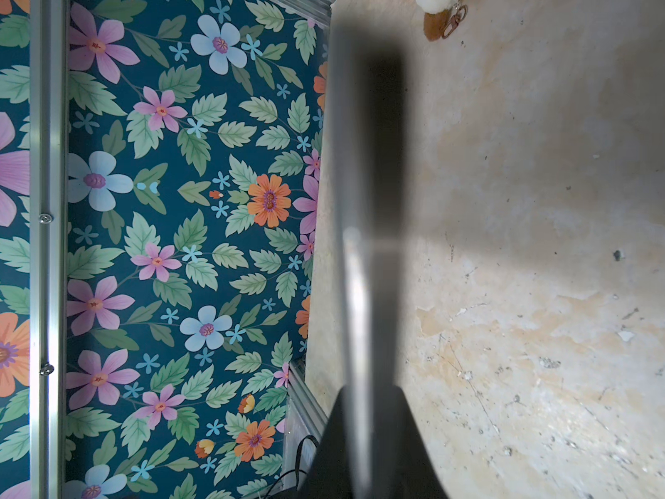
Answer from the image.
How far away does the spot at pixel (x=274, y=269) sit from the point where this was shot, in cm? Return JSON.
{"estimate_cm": 59.6}
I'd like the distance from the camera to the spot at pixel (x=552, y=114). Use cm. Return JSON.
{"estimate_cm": 18.5}
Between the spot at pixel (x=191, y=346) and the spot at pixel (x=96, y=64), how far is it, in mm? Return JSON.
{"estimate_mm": 441}
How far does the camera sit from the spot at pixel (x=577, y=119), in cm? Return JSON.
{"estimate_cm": 17.1}
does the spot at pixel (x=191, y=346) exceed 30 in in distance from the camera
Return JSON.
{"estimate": false}
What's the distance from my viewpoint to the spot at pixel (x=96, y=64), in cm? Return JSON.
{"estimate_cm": 44.9}
